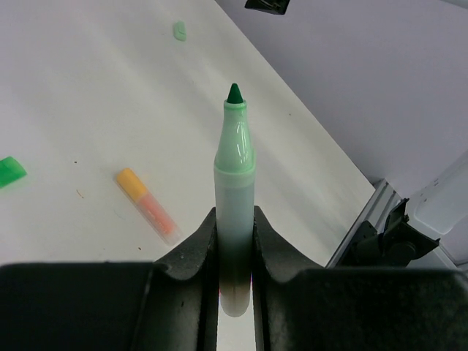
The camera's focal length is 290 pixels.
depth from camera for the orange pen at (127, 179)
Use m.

It's about 0.369 m away.

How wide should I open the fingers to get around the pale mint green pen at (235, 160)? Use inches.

Close to 0.5 in.

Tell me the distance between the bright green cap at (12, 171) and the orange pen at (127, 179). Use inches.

Around 4.7 in.

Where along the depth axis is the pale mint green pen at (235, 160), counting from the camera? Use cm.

Estimated at 9.3 cm.

